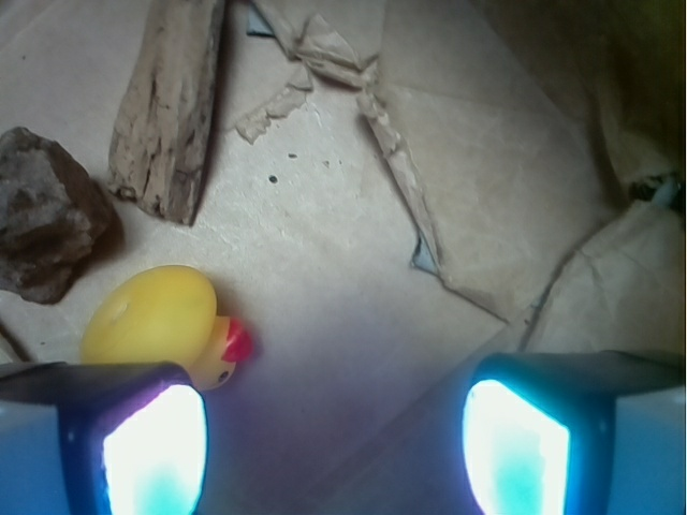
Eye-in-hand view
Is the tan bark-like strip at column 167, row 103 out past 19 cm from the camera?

No.

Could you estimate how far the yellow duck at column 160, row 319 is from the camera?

About 7.4 cm.

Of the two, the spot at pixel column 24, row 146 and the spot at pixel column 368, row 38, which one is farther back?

The spot at pixel column 368, row 38.

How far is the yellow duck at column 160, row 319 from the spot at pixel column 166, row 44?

About 6.9 cm.

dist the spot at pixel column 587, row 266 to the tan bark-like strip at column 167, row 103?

About 11.7 cm.

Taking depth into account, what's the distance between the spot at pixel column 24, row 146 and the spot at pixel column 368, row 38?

About 8.9 cm.

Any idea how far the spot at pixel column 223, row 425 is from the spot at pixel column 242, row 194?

About 6.0 cm.

